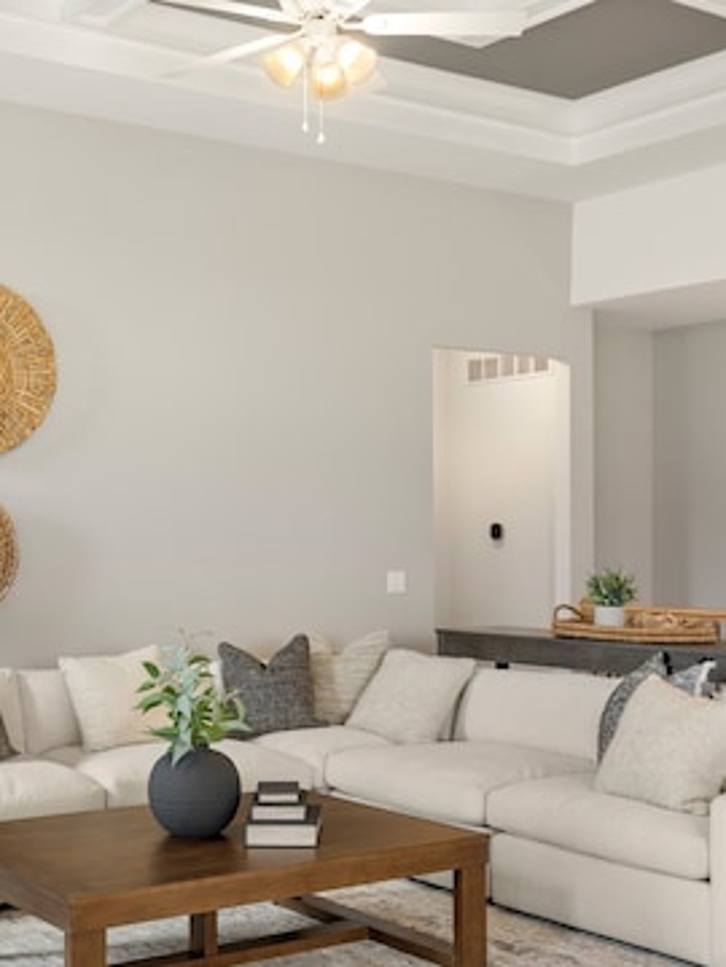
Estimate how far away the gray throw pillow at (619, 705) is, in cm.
496.9
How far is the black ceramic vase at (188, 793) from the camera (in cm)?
411.3
